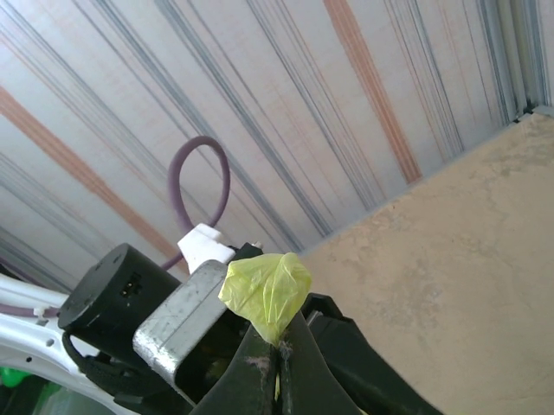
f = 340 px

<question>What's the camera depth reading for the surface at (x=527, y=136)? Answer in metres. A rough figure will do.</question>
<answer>0.60</answer>
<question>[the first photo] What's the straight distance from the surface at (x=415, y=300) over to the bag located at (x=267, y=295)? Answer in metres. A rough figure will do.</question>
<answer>0.49</answer>
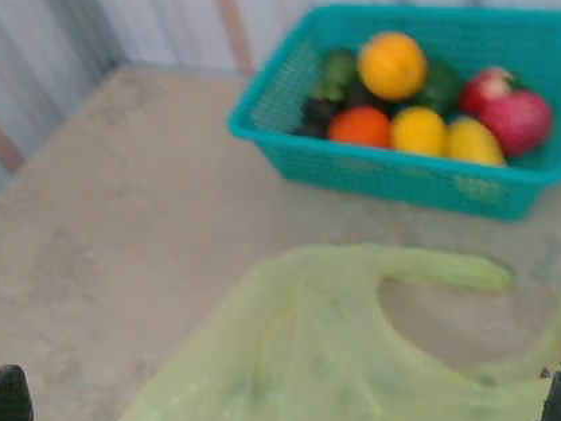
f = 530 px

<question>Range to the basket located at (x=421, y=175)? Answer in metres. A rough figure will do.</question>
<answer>0.53</answer>
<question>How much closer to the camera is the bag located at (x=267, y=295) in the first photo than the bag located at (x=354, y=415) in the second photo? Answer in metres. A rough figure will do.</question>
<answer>0.37</answer>
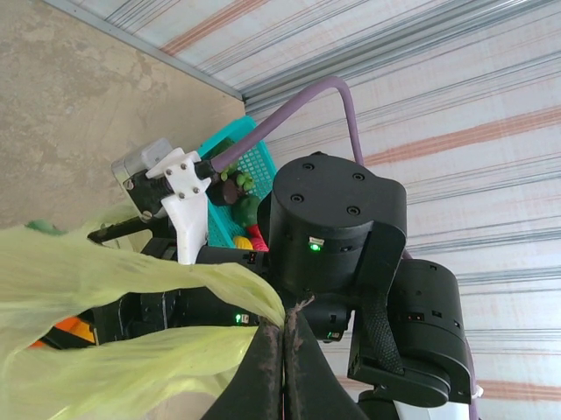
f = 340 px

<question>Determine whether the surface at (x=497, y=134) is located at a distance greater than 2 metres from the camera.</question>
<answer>no</answer>
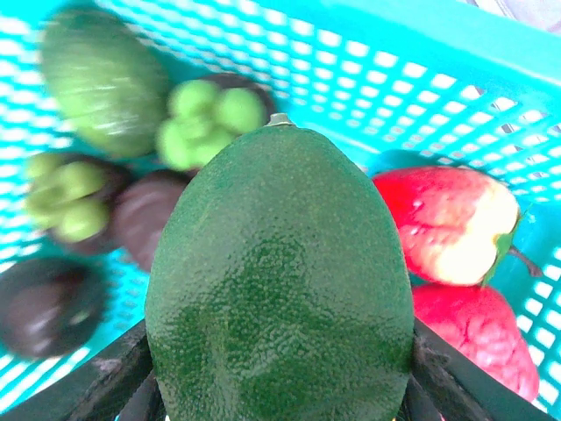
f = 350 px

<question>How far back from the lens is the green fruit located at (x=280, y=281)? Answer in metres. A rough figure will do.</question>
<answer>0.06</answer>
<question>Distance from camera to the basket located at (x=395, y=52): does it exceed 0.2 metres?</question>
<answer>no</answer>
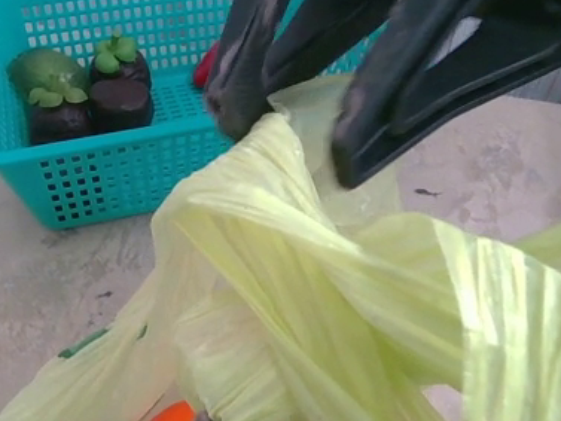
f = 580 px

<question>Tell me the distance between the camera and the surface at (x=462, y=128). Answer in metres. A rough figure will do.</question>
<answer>0.60</answer>
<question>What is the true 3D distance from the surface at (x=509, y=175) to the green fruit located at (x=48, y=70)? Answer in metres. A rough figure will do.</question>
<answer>0.43</answer>
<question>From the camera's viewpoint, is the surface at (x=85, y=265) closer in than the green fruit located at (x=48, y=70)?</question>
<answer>yes</answer>
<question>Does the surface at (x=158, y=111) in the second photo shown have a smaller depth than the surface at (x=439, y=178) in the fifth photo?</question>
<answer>no</answer>
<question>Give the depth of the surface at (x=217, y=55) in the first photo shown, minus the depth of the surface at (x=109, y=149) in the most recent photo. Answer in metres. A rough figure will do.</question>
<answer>0.18</answer>
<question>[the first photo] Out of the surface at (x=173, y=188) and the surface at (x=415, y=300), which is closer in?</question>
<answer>surface at (x=173, y=188)</answer>
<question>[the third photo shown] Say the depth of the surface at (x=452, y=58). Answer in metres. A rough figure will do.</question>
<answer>0.74</answer>
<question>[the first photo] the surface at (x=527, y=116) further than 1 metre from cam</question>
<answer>no</answer>
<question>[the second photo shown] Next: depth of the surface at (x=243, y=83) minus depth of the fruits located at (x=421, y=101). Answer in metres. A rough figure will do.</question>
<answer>0.17</answer>
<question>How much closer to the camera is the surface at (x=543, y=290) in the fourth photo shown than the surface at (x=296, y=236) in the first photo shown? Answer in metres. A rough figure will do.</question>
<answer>0.58</answer>
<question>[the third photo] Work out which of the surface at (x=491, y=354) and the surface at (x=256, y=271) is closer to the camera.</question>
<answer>surface at (x=256, y=271)</answer>
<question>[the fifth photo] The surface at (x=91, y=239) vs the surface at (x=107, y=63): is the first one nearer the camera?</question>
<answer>yes</answer>
